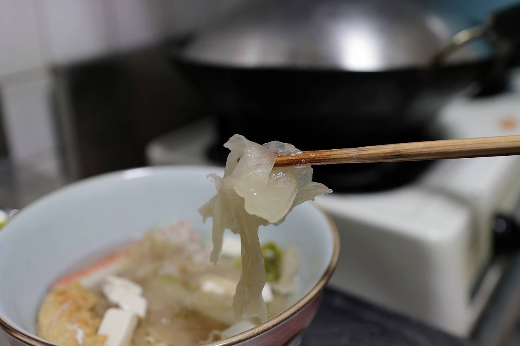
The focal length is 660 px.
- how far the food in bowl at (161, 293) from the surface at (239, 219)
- 2.3 inches
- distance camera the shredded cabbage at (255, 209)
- 8.7 inches
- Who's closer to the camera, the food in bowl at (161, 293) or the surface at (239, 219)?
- the surface at (239, 219)
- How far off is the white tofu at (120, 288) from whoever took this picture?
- 10.7 inches
